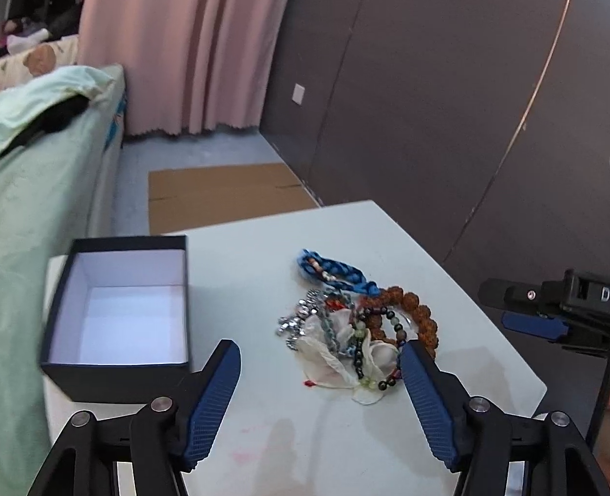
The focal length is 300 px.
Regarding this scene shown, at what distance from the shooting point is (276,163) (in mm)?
1466

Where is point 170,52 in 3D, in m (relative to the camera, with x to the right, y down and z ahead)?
(-0.664, -0.959, 1.132)

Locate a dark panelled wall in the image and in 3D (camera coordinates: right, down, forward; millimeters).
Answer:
(463, 98), at (382, -377, 600)

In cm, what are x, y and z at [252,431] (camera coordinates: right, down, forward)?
(-3.8, 12.6, 17.8)

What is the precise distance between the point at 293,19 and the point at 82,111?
1183 mm

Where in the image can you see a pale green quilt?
(0, 161)

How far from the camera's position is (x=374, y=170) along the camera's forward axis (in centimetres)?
93.5

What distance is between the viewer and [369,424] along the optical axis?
0.198 metres

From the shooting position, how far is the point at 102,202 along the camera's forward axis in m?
0.630

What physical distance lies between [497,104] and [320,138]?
763 mm

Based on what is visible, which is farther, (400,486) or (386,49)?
(386,49)

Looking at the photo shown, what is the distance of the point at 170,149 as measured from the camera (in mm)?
1394

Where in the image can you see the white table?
(297, 458)

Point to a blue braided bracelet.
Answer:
(336,272)

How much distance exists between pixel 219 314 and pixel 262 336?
1.66 inches

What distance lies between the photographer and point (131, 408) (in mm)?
164

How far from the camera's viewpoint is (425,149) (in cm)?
74.0

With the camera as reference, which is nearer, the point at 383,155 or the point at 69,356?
the point at 69,356

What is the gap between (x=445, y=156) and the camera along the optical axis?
686mm

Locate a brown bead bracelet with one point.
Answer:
(416, 312)

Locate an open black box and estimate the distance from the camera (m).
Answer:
(119,312), 0.218 m

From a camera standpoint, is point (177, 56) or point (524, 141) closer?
point (524, 141)

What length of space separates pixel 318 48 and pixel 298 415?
4.355ft
